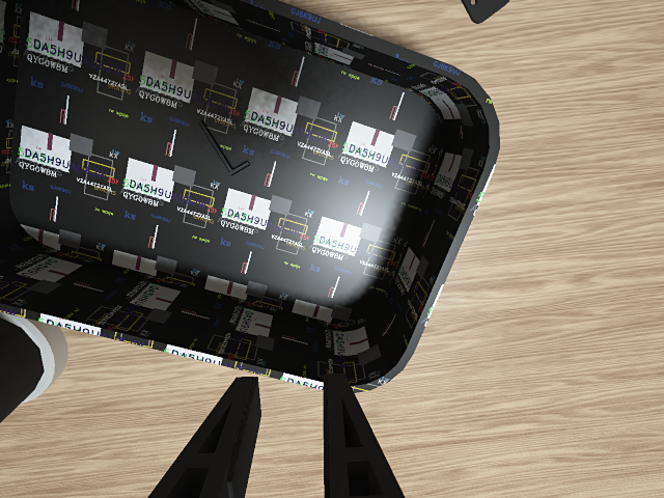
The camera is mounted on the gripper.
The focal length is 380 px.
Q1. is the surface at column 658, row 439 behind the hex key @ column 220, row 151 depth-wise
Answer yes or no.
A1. Yes

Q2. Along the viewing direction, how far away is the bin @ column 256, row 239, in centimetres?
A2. About 28.8 centimetres

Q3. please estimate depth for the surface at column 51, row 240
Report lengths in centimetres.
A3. About 28.2 centimetres

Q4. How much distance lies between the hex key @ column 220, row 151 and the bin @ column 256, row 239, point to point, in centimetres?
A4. About 6.7 centimetres

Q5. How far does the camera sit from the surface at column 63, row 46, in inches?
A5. About 9.6 inches

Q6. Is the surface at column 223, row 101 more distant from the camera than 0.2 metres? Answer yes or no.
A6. Yes

